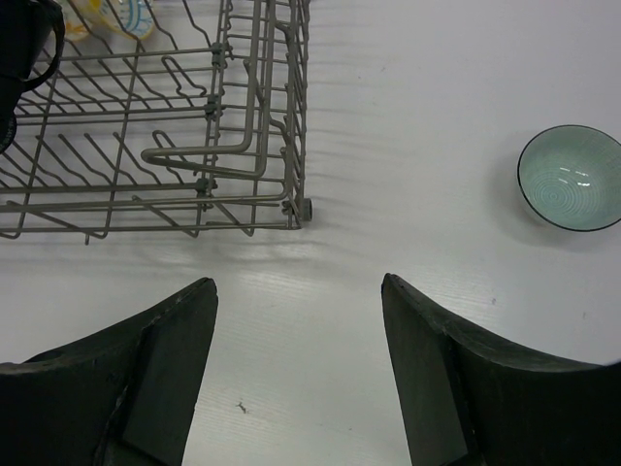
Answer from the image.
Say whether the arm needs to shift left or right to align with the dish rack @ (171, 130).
left
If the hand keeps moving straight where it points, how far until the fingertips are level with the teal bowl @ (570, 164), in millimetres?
236
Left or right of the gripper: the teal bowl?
right
